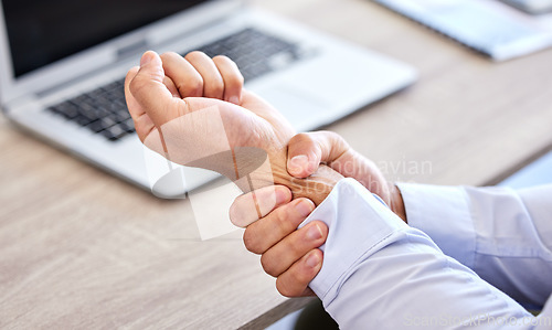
Q1. Is the shirt cuff at (x=442, y=217) nearer to the camera than the laptop keyboard at (x=112, y=95), or the other way round?
A1. the shirt cuff

Q2. Quick check: how far is the laptop keyboard at (x=112, y=95) from the shirt cuff at (x=442, y=217)?
A2. 35.8 centimeters

Q3. Check whether the distance from the camera to the spot at pixel (x=484, y=11) exceeds 50 centimeters. True or false?
A3. true

